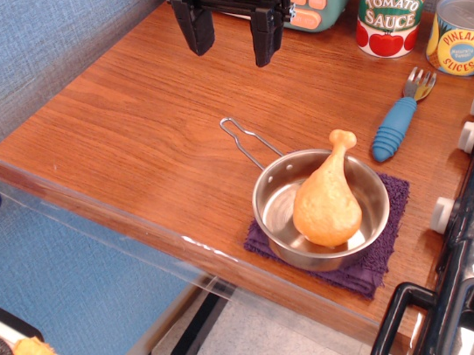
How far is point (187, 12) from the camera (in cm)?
39.0
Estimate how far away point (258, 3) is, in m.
0.373
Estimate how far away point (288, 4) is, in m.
0.366
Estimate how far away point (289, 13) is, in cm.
36.5
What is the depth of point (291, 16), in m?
0.371
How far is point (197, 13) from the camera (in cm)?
39.9
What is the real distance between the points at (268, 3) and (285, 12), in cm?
1.4
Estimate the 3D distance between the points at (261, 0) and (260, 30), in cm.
2.0
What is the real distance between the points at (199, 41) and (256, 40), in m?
0.054
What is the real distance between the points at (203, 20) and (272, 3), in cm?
7.0
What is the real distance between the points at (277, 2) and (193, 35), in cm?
7.5
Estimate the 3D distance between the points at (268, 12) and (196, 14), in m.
0.067
